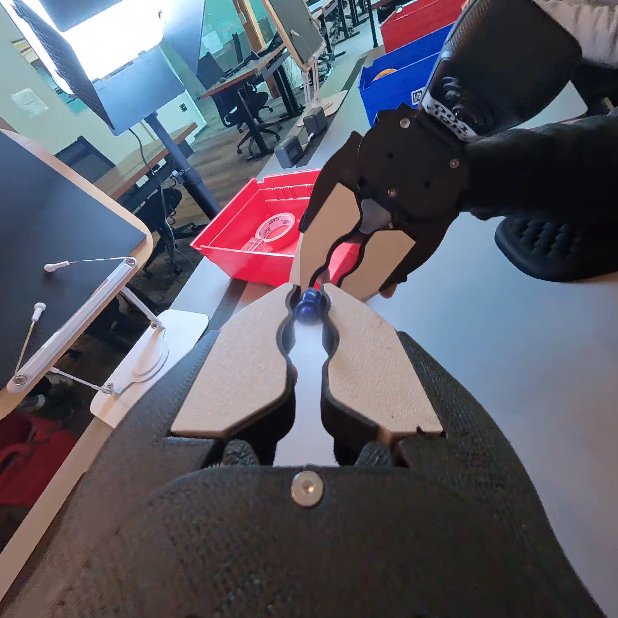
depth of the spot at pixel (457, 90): 10.6 cm
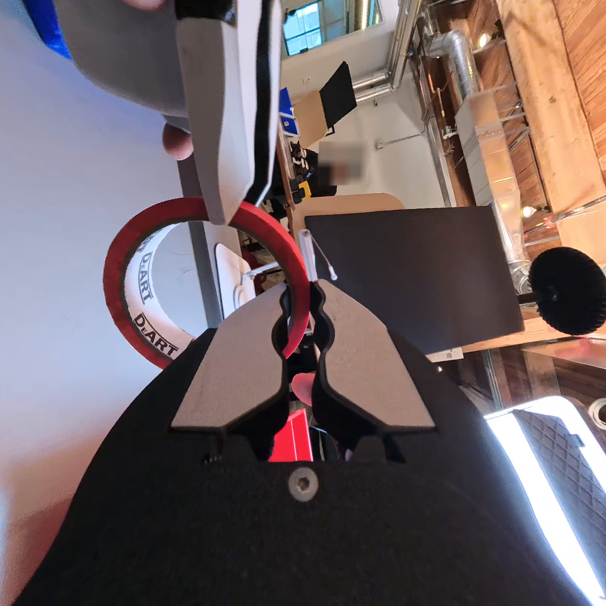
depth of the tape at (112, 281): 11.8 cm
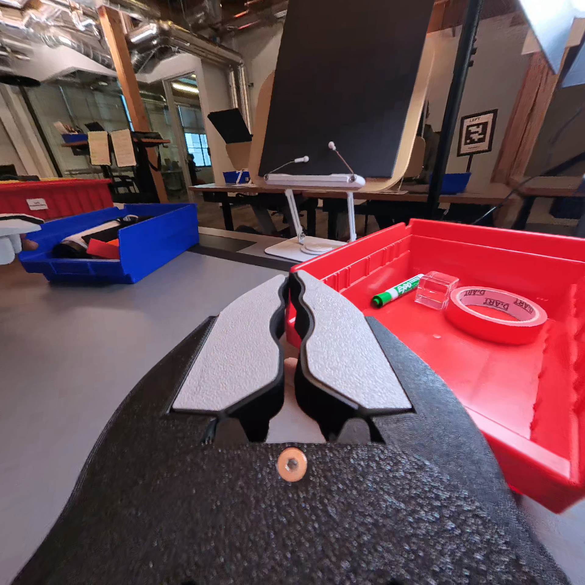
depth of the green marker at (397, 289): 35.9 cm
